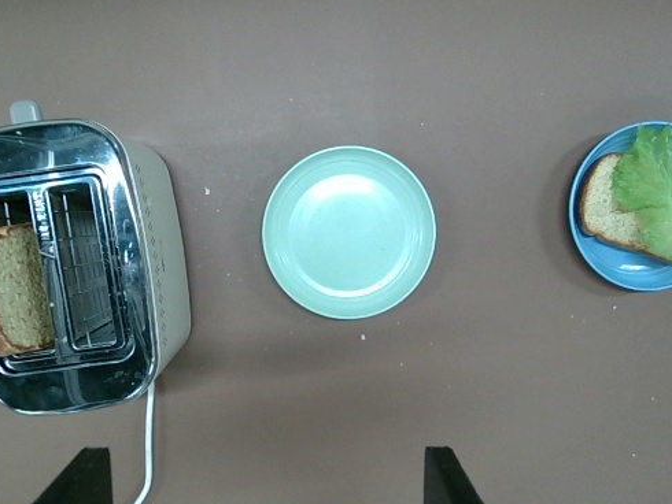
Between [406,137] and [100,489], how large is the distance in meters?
0.550

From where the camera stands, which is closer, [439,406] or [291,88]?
[291,88]

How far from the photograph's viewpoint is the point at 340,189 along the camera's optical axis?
0.620 m

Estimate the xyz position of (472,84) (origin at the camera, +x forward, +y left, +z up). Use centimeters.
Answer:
(63.4, -15.9, 19.7)

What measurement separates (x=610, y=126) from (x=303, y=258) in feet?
1.310

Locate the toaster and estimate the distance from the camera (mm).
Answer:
(66, 266), 434 mm

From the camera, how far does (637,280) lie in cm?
65.2

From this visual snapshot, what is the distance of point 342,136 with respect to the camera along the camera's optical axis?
624 millimetres

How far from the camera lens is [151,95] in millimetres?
600

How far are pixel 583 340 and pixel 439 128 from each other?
0.315m

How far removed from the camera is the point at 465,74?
0.632 m

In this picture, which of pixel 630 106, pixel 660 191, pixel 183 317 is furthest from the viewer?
pixel 630 106

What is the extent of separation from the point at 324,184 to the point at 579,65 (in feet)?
1.095

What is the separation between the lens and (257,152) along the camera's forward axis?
0.616 meters

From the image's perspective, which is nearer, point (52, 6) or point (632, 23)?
point (52, 6)

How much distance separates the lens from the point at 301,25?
0.611 m

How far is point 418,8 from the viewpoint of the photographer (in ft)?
2.039

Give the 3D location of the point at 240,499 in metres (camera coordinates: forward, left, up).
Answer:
(0.643, 0.118, -0.306)
